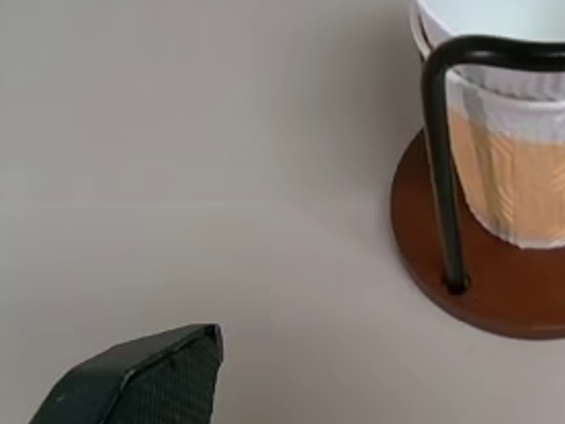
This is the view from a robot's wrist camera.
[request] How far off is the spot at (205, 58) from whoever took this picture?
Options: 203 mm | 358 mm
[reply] 358 mm
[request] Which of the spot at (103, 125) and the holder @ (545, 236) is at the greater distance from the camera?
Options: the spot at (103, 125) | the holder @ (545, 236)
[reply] the spot at (103, 125)
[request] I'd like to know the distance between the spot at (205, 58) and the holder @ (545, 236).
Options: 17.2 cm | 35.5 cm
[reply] 17.2 cm
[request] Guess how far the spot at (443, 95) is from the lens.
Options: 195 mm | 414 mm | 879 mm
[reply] 195 mm
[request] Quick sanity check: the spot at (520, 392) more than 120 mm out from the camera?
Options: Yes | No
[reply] Yes
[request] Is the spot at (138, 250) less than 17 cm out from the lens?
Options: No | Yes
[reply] No
